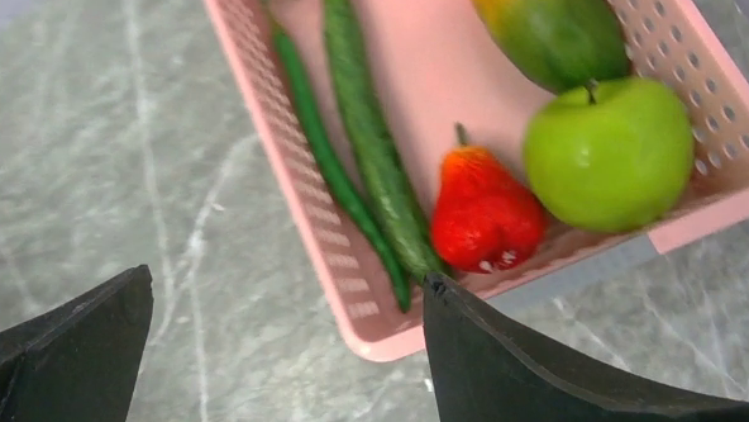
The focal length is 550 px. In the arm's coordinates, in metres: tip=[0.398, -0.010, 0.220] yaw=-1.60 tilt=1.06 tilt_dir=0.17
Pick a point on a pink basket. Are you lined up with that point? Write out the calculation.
Pink basket: at (449, 81)
Where the gripper would land if it went straight down: (403, 290)
Gap right in the picture ≈ 0.031 m
Gap up in the picture ≈ 0.134 m
Picture right, in the arm's axes = (cos(yaw), sin(yaw)) = (cos(-1.60), sin(-1.60)) = (-0.029, -1.000)
Picture up, in the arm's axes = (-sin(yaw), cos(yaw)) = (1.000, -0.029)
Move = gap right × picture right + gap up × picture up = 0.031 × (-0.029, -1.000) + 0.134 × (1.000, -0.029) = (0.133, -0.035) m
Target = tip + move = (0.398, -0.010) + (0.133, -0.035) = (0.531, -0.045) m
Length of the move = √(0.133² + (-0.035)²) = 0.138 m
Lined up (within 0.02 m)? 0.138 ≥ 0.02, so no
